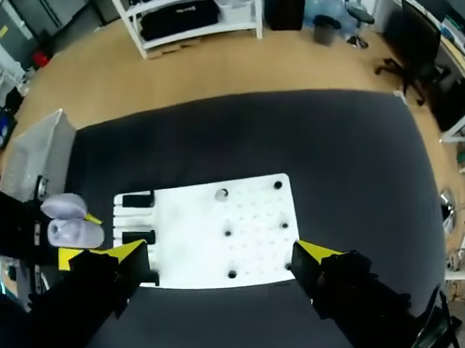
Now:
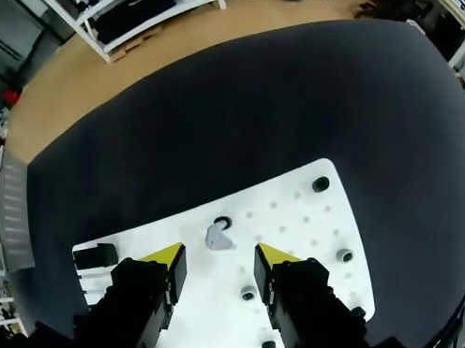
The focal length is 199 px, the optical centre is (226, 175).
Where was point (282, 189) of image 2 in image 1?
[257, 183]
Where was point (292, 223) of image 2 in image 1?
[258, 202]
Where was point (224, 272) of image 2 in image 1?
[217, 220]
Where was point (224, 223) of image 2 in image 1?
[224, 192]
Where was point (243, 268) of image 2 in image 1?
[228, 219]
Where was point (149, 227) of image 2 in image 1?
[181, 189]
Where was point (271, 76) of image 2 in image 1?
[269, 122]
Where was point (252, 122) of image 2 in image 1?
[251, 146]
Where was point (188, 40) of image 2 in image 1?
[221, 60]
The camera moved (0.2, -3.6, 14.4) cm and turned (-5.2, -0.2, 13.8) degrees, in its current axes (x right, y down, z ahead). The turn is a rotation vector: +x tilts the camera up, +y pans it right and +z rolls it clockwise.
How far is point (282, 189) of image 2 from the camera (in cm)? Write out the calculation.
In image 1: (257, 183)
Lens distortion: small
Without the rotation = (257, 183) rotated by (5.2, 0.2, -13.8) degrees = (257, 157)
Shift in y = 157 - 189 = -32 px
Pixels from centre = 157 - 175 = -18 px
Depth = (focal length × move down - pixels from centre × move ahead) / shift = (199 × (-3.6) - (-18) × 14.4) / (-32) = (-716.4 - (-259.2)) / (-32) = -457.2 / (-32) = 14.3 cm
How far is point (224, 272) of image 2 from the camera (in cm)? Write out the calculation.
In image 1: (217, 220)
Lens distortion: too large to triangulate
Depth by eye ≈ 14.3 cm
